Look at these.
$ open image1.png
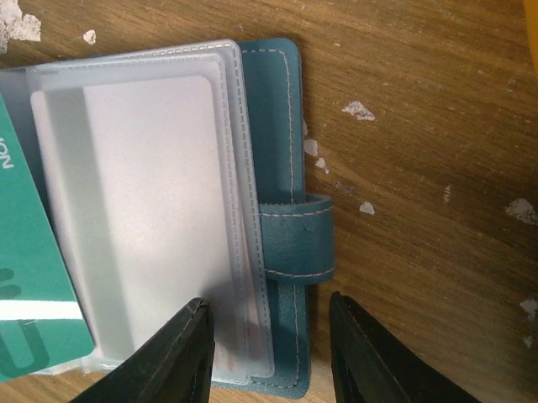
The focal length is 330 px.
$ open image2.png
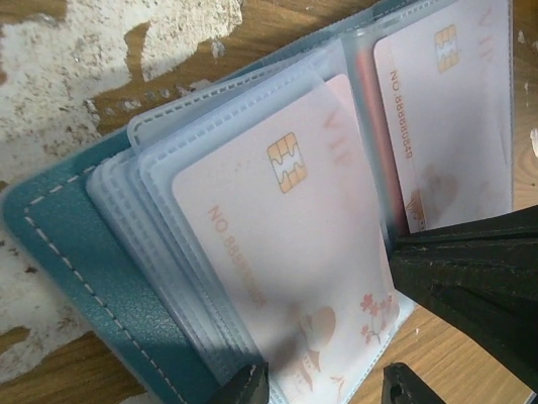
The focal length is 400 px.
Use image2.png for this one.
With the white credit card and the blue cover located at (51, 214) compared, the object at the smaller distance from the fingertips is the white credit card.
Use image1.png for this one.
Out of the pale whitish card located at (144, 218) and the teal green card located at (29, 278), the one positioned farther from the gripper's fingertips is the teal green card.
